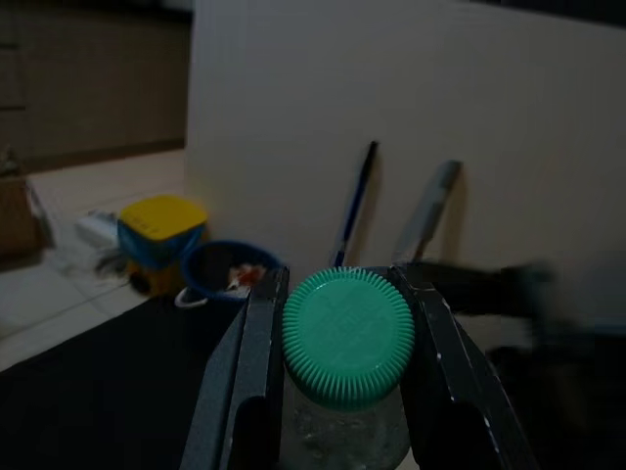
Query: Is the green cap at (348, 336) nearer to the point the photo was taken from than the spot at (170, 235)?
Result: Yep.
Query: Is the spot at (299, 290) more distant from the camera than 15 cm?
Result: Nope.
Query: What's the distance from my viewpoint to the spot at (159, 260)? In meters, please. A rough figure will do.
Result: About 1.20 m.
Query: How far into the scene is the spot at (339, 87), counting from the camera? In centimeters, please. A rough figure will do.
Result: About 91 cm.
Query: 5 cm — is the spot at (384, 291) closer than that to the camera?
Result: Nope.
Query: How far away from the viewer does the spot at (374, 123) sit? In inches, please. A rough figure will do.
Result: About 35 in.
